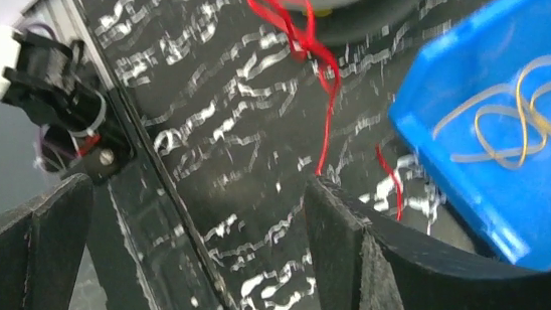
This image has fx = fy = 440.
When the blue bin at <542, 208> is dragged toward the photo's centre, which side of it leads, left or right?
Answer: left
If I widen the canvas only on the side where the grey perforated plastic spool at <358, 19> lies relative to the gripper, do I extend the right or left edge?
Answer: right
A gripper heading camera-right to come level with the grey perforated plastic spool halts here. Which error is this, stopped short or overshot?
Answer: stopped short
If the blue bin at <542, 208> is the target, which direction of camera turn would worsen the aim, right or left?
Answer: left
